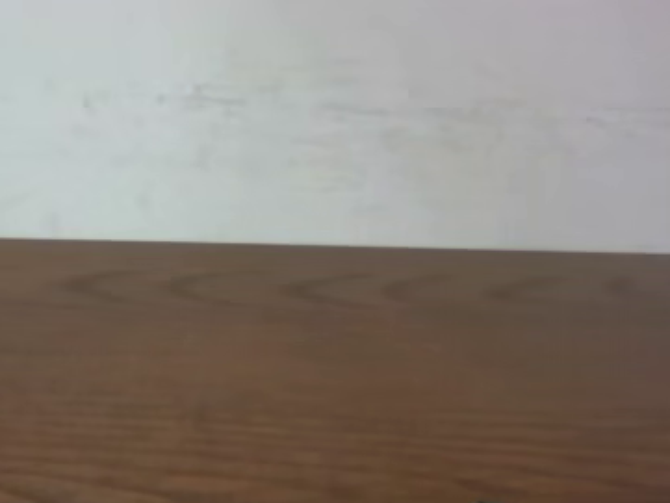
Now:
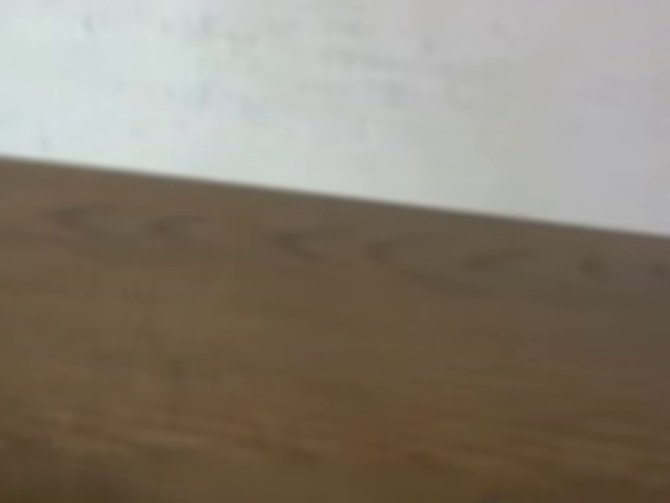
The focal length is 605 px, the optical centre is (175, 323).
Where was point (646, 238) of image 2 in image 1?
out of view
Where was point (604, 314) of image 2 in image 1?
[643, 333]
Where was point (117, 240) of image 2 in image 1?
[131, 302]
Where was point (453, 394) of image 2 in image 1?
[499, 421]
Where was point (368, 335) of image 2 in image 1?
[398, 370]
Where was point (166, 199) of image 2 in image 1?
[176, 262]
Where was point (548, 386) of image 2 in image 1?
[600, 406]
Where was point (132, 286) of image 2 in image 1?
[149, 342]
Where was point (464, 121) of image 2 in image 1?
[463, 162]
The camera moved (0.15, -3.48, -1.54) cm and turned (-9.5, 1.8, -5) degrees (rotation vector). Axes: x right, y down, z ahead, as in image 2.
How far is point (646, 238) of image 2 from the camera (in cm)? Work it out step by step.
Match in image 1: out of view, so can't triangulate
Depth by eye ~ 68.6 cm
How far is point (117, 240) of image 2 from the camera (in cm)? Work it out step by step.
Match in image 1: (131, 302)
Lens distortion: small
Without the rotation = (131, 302) rotated by (9.5, -1.8, 5) degrees = (117, 195)
Disparity in y = 195 - 240 = -45 px
Pixels from centre = 195 - 323 = -128 px
Depth = (focal length * move down - pixels from centre * move ahead) / disparity = (605 * (-3.48) - (-128) * (-1.54)) / (-45) = (-2105.4 - 197.12) / (-45) = -2302.52 / (-45) = 51.2 cm
